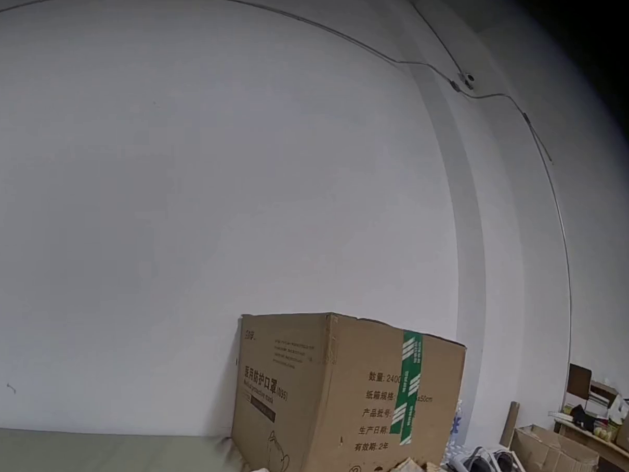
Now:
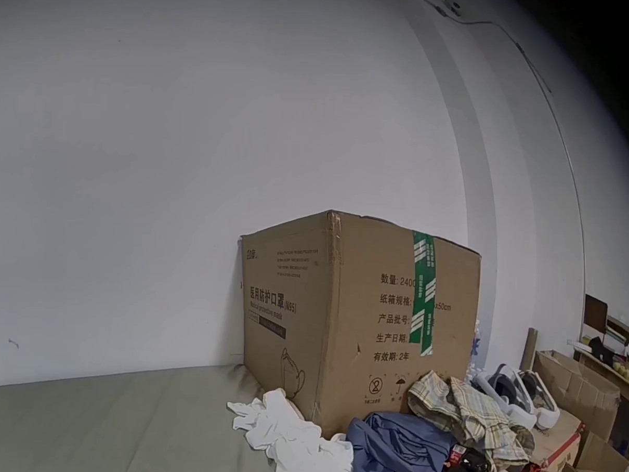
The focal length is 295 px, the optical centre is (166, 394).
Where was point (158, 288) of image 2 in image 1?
[158, 356]
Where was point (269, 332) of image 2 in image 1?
[258, 413]
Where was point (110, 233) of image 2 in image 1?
[119, 297]
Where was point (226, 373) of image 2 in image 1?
[214, 445]
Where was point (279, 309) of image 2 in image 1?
[271, 393]
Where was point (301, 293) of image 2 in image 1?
[293, 383]
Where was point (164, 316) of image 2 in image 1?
[160, 384]
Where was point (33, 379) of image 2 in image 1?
[25, 426]
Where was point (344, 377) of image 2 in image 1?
[325, 465]
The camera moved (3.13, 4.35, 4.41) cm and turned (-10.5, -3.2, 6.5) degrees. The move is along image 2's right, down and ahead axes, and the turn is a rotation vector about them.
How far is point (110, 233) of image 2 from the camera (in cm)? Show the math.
Same point in image 1: (119, 297)
Lens distortion: too large to triangulate
Estimated depth ≈ 95.1 cm
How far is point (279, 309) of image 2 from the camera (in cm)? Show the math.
Same point in image 1: (271, 393)
Lens distortion: too large to triangulate
Estimated depth ≈ 73.7 cm
